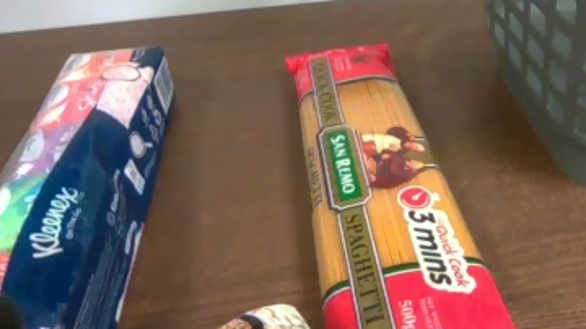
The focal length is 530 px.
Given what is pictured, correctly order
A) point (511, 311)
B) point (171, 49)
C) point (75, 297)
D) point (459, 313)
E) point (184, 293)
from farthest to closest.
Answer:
point (171, 49) > point (184, 293) > point (511, 311) > point (459, 313) > point (75, 297)

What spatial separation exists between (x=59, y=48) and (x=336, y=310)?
447mm

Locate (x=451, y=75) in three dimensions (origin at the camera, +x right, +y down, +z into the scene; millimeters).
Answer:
(140, -78, 450)

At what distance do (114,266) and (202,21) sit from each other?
1.173 feet

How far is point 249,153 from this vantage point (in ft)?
1.308

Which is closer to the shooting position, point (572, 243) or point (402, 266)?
point (402, 266)

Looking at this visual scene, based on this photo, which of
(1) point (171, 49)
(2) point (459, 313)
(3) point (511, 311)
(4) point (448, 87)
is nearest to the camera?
(2) point (459, 313)

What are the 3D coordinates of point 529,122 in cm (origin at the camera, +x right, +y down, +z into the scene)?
(18.1, -3.1, 38.6)

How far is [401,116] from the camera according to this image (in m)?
0.362

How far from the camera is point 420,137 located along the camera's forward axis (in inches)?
13.53

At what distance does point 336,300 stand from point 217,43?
0.349 meters

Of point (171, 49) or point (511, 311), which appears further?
point (171, 49)

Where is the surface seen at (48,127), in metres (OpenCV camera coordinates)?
(-0.152, -0.024, 0.348)

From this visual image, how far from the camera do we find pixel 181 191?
1.232ft

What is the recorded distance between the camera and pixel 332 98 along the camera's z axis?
39.2 centimetres

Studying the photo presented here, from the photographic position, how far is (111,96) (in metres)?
0.368

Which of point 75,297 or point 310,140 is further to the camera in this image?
point 310,140

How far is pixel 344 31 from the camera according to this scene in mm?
533

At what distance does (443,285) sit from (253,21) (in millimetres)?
400

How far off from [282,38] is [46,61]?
9.25 inches

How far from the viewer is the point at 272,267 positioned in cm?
31.4

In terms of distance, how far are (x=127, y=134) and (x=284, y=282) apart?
143mm

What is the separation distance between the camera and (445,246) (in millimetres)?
270
